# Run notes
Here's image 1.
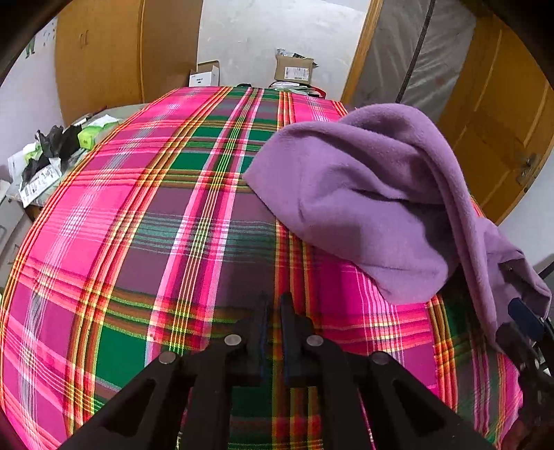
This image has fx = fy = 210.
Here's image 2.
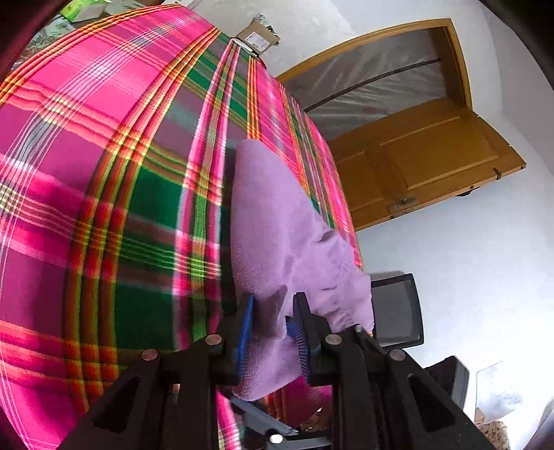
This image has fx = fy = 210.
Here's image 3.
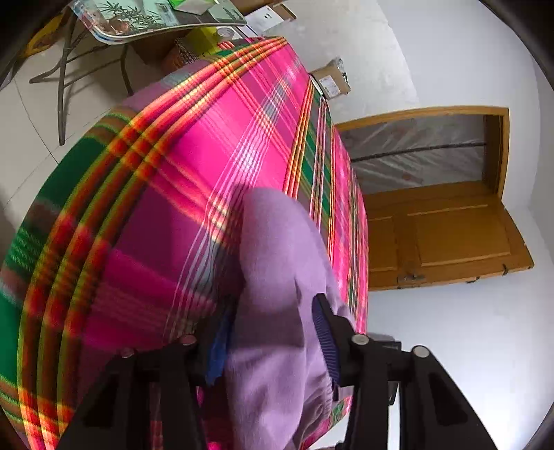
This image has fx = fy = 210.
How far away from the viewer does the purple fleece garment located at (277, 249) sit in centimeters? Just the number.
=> 13.3
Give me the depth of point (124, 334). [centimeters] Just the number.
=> 7.0
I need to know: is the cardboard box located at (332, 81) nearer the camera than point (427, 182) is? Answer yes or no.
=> Yes
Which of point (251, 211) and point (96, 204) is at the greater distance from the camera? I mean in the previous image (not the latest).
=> point (251, 211)
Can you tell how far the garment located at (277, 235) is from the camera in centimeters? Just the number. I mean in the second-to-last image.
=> 17.1
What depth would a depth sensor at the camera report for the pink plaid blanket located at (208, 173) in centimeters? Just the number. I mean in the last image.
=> 12.7
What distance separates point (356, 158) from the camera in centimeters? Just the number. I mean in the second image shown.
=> 147.9
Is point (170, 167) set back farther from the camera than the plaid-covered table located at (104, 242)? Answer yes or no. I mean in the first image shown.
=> Yes
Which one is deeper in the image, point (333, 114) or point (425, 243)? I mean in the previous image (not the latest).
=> point (333, 114)
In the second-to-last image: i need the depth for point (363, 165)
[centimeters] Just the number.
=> 139.6
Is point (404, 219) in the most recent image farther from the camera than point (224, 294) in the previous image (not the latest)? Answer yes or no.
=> Yes
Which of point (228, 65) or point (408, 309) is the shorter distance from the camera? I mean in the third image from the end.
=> point (408, 309)
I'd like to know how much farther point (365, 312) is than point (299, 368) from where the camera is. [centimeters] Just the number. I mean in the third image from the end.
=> 5.8
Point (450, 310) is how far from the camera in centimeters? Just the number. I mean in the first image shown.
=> 13.6
